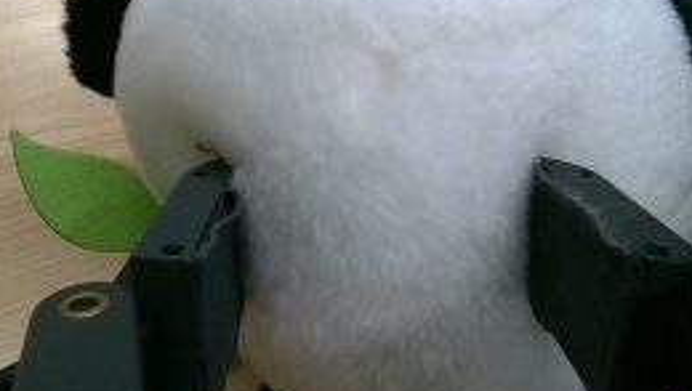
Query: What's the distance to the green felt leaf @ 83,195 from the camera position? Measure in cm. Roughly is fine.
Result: 17 centimeters
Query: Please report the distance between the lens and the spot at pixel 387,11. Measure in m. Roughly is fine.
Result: 0.10 meters
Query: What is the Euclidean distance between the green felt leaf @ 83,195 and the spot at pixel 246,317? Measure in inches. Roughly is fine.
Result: 4 inches
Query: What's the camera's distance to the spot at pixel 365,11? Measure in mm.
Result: 97 millimeters
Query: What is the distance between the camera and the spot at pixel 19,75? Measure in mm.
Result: 186 millimeters
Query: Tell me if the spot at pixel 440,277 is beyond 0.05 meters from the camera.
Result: Yes
